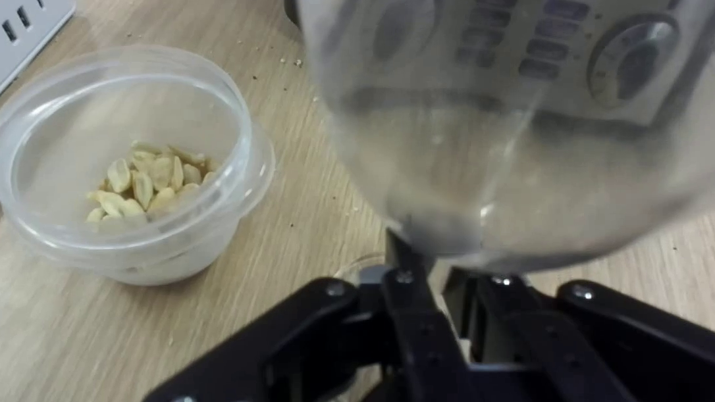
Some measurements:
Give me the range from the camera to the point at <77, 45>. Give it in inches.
11.5 in

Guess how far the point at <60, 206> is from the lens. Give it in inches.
7.1 in

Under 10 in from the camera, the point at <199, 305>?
yes

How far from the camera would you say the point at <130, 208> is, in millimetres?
205 mm

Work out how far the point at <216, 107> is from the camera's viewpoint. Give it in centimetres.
19.5 cm

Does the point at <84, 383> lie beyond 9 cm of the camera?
yes

